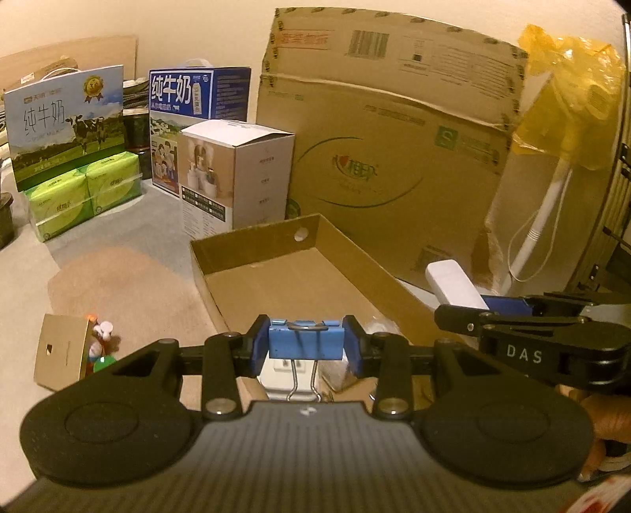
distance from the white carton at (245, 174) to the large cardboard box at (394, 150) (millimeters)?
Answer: 207 mm
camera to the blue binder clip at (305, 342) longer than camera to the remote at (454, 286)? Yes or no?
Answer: No
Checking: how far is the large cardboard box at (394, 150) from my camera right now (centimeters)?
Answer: 37.5 cm
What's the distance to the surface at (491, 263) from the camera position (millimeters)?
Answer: 543 mm
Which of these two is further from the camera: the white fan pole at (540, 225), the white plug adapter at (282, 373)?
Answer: The white fan pole
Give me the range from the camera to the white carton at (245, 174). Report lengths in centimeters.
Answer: 38.3 cm
